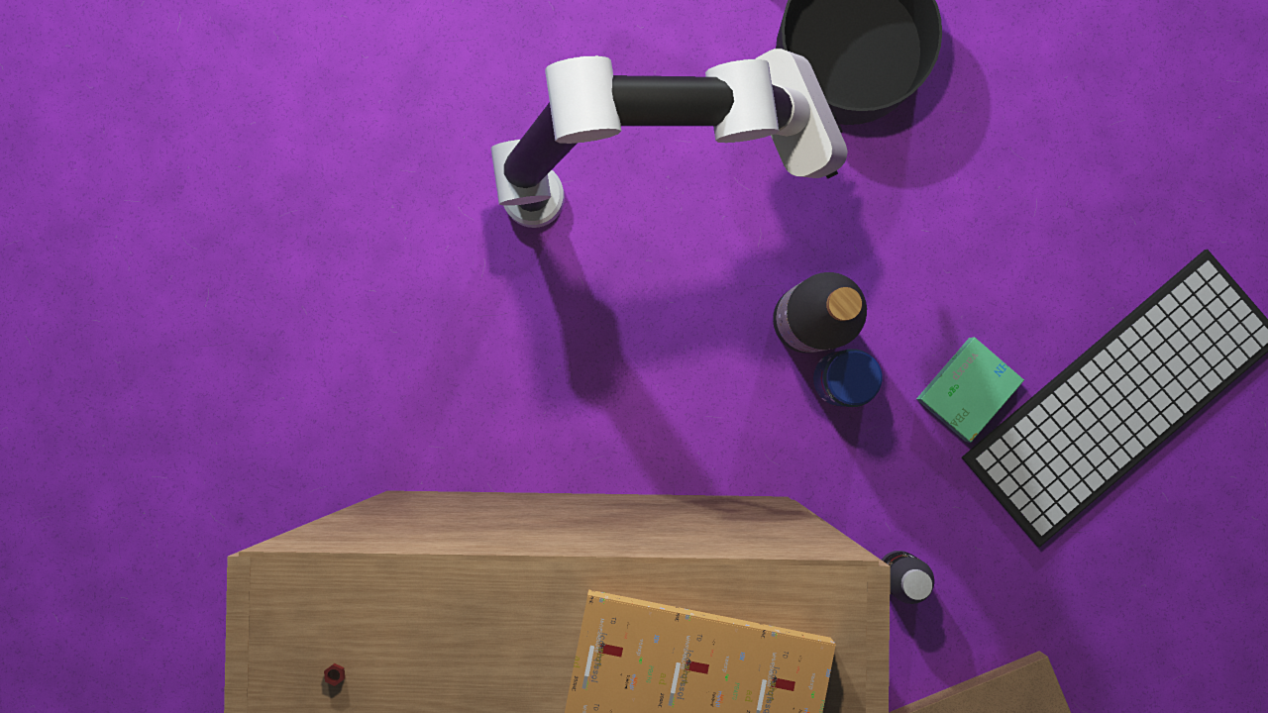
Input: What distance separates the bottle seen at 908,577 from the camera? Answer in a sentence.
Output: It's about 152 centimetres away.
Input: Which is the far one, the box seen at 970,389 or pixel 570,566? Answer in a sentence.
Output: The box seen at 970,389 is further.
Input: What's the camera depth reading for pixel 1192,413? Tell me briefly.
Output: 162 centimetres or so.
